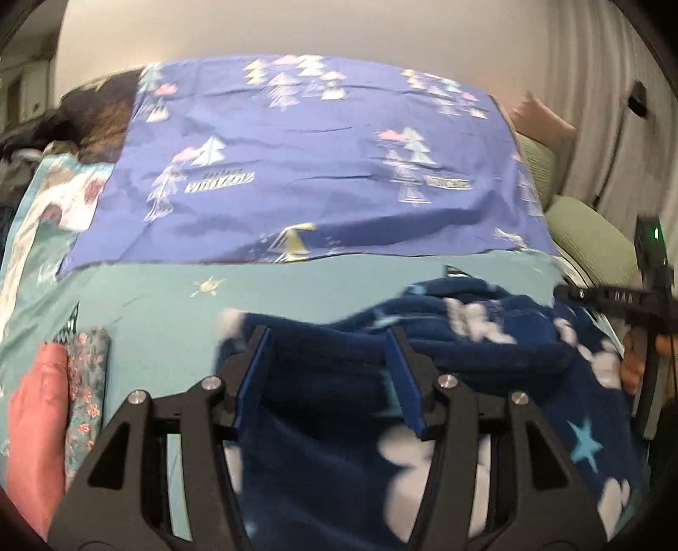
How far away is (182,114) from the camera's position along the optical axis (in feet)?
2.000

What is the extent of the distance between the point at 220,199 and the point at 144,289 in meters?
0.272

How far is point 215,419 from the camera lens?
0.205ft

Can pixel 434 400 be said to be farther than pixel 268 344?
No

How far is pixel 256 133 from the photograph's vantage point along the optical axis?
0.621 m

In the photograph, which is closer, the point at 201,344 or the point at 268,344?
the point at 268,344

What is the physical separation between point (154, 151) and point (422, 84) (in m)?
0.964

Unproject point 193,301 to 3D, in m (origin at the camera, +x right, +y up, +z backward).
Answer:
(-0.149, -0.036, -0.261)

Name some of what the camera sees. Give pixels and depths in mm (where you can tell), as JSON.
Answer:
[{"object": "navy fleece garment", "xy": [487, 382], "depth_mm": 124}, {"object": "teal bed cover", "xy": [297, 293], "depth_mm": 283}, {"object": "floral cloth", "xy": [85, 382]}, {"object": "purple sheet", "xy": [318, 170], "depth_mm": 559}, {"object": "pink folded cloth", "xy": [34, 416]}]

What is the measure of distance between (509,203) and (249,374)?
903 mm

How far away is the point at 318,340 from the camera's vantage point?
12.5 centimetres

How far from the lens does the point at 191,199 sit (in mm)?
489

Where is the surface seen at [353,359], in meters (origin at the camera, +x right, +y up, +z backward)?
(0.013, -0.046, -0.126)

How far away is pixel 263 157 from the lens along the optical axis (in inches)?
22.69

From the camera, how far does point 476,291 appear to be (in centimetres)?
22.9

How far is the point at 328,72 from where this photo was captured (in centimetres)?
70.4

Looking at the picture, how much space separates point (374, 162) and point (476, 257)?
1.079 ft

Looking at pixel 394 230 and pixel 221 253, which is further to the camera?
pixel 394 230
